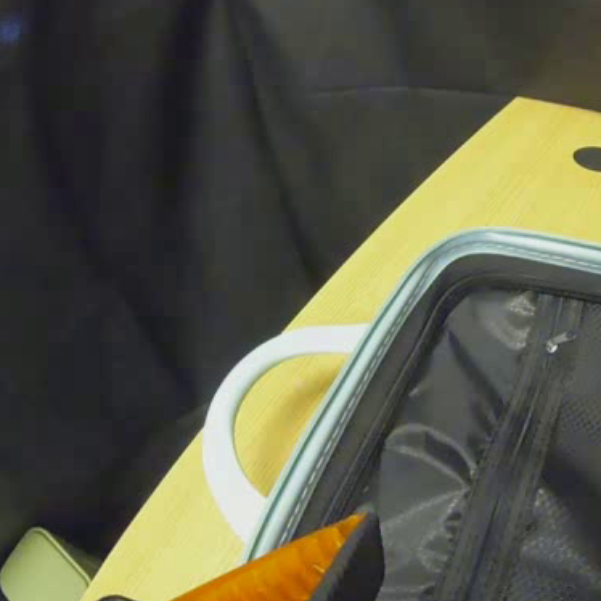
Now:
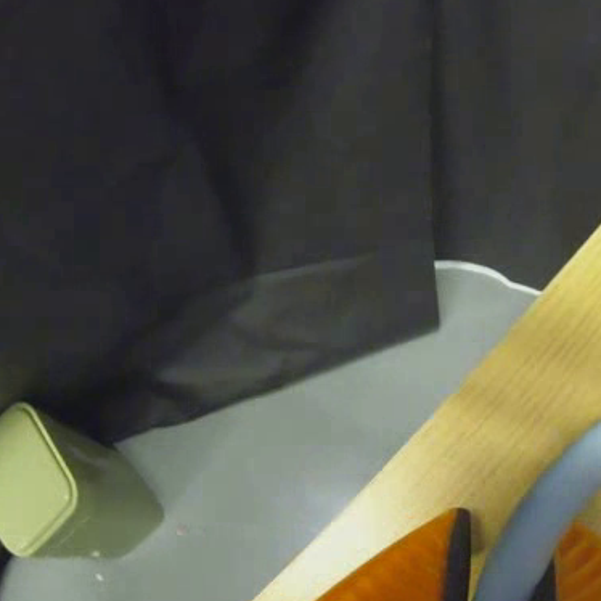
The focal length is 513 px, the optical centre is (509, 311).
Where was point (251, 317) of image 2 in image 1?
hidden
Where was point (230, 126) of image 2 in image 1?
[143, 272]
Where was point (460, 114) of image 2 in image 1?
[314, 230]
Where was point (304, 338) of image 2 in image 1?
hidden
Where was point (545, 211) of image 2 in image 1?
hidden
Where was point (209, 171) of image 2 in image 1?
[137, 308]
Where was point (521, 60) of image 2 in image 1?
[338, 176]
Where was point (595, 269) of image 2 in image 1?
[334, 289]
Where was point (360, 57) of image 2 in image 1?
[221, 203]
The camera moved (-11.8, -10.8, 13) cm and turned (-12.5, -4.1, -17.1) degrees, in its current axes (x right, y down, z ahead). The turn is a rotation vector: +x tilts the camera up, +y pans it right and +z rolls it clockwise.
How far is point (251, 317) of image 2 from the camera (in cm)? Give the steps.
Same point in image 1: hidden, so can't triangulate
Estimated depth ≈ 61.2 cm
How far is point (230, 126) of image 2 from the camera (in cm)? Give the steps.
Same point in image 1: (143, 272)
Lens distortion: too large to triangulate
Estimated depth ≈ 41.0 cm
